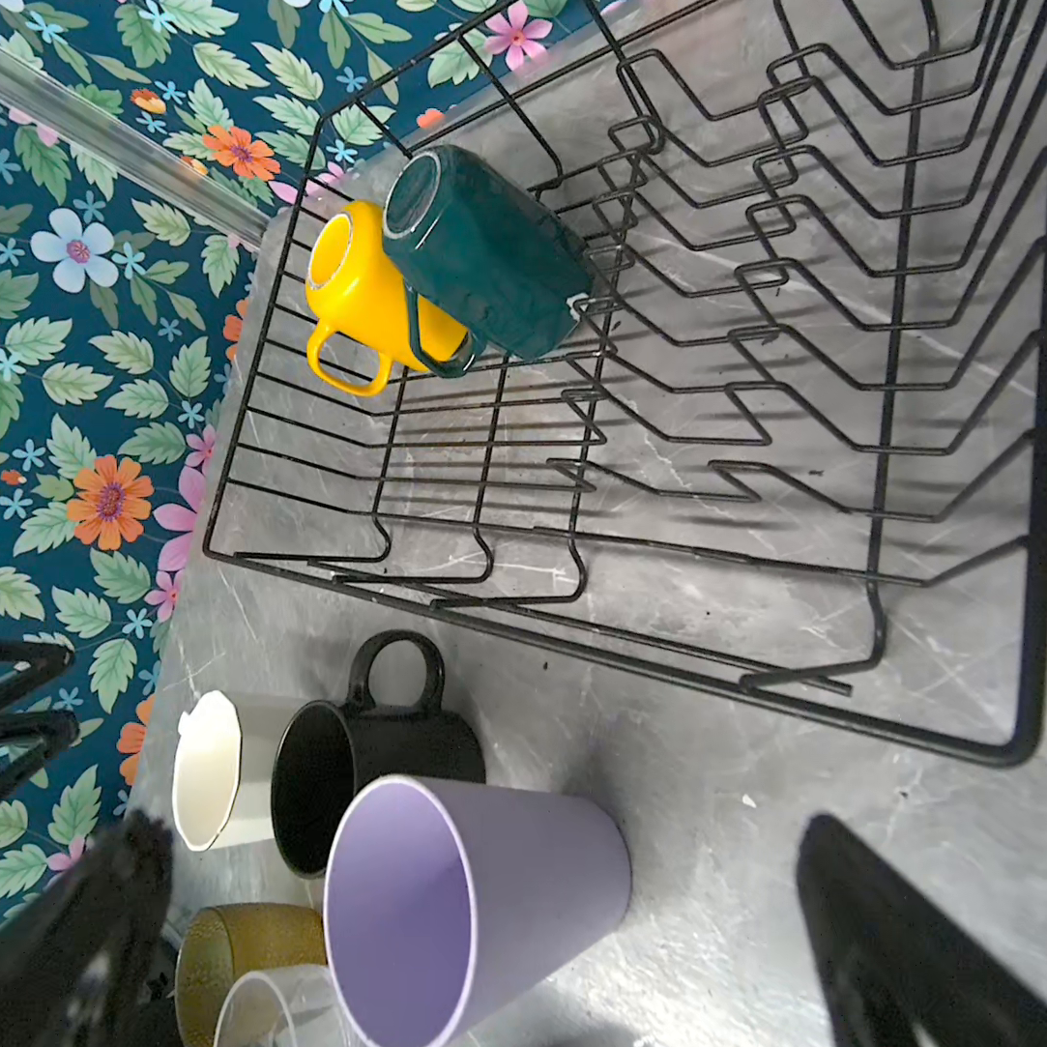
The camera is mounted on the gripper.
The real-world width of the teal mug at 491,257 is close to 10.1 cm.
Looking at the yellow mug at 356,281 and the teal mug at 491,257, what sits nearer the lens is the teal mug.
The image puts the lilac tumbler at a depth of 22.7 cm.
